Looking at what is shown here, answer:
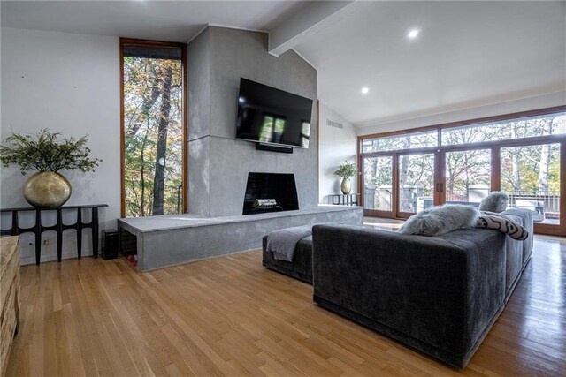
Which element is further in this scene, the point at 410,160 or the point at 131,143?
the point at 410,160

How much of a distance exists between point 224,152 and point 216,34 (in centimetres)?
181

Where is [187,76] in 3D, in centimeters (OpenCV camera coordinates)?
(-165, -195, 464)

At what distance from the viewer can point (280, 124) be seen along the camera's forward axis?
15.8 ft

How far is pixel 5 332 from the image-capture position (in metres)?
1.47

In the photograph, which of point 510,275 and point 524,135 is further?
point 524,135

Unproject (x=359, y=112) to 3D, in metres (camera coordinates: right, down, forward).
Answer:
(2.14, -2.13, 7.50)

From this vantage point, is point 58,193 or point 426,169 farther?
point 426,169

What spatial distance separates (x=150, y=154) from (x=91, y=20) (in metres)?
1.88

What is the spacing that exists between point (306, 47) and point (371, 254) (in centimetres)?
455

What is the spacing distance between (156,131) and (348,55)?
149 inches

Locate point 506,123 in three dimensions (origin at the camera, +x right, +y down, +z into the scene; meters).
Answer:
(4.86, -1.42, 5.84)

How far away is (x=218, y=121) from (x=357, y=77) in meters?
3.38

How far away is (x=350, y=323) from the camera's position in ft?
6.48

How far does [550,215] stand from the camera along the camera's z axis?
5375 millimetres

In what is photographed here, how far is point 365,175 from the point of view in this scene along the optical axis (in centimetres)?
833

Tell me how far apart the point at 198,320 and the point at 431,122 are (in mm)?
7105

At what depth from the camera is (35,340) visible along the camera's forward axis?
1775 millimetres

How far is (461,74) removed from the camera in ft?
17.0

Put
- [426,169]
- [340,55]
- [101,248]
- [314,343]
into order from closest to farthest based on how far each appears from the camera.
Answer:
[314,343] → [101,248] → [340,55] → [426,169]

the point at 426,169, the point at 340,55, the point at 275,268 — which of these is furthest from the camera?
the point at 426,169

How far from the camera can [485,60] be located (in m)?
4.71

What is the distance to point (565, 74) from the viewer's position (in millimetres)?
4812
